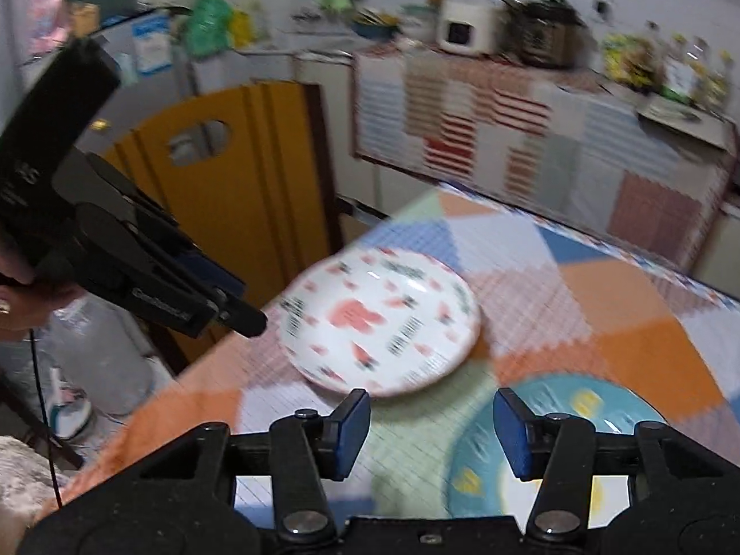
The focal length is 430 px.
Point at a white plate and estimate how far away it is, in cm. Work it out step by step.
Pixel: (379, 320)
Endpoints: (285, 315), (479, 330)
Size in the image = √((479 - 285)² + (330 - 315)²) = 195 px
Physical size ≈ 19.9 cm
Distance from the camera = focal length · physical size / size in the image = 430 · 19.9 / 195 = 43.9 cm
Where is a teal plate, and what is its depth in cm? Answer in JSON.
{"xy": [481, 486], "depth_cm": 30.2}
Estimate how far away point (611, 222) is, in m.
1.265
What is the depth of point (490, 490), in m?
0.300
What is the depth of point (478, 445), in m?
0.324
